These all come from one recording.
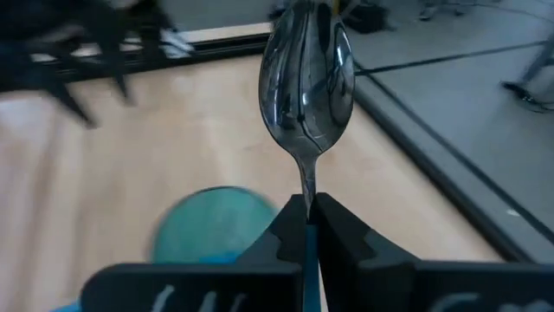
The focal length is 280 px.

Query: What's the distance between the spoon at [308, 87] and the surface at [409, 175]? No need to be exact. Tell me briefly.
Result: The distance is about 387 mm.
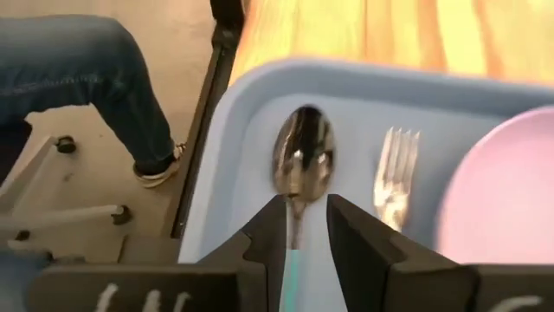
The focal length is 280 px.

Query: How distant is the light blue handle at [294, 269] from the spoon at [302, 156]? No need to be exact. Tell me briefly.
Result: Approximately 70 mm.
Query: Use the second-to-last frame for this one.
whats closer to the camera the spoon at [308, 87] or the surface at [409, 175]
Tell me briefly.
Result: The spoon at [308, 87] is closer to the camera.
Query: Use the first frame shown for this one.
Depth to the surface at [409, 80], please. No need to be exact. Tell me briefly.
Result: Around 2228 mm.
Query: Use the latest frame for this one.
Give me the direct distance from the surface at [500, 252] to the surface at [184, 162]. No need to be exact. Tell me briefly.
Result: Approximately 213 mm.
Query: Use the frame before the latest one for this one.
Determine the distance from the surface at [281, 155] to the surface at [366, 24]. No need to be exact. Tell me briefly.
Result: roughly 2804 mm
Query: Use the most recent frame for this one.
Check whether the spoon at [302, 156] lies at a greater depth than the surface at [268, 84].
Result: No.
